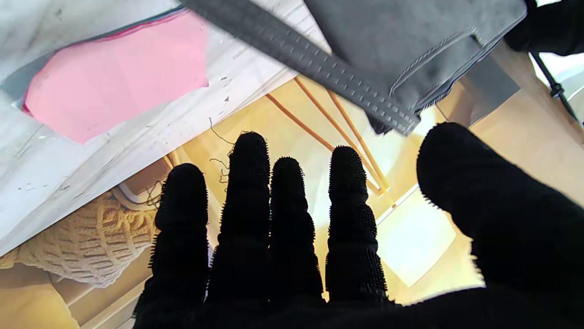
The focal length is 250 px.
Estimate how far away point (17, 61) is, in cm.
15.0
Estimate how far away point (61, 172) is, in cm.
30.8
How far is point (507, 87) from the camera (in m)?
0.811
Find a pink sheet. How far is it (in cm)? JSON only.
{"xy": [120, 73], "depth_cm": 21.9}
